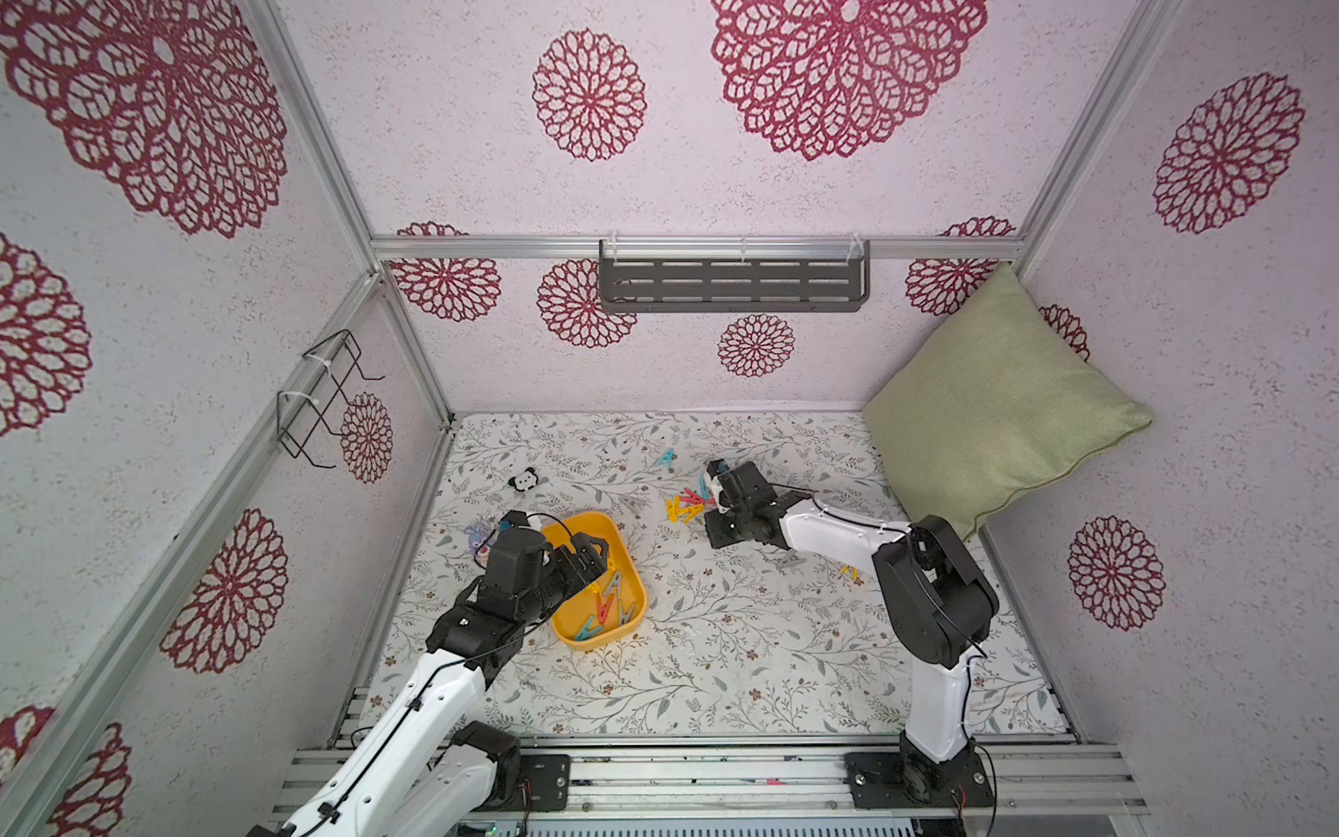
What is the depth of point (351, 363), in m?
0.867
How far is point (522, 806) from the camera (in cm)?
73.1
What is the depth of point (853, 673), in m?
0.861
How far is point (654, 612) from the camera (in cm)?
93.2
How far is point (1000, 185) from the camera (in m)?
0.895
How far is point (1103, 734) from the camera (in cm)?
81.1
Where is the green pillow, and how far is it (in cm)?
(999, 402), 86.5 cm
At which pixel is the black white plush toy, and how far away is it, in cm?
(522, 481), 109.0 cm
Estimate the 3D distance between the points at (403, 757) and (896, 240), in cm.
106.1
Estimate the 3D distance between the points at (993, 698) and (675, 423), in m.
0.796
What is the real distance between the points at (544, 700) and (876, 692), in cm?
53.6
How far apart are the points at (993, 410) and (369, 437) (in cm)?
111.6
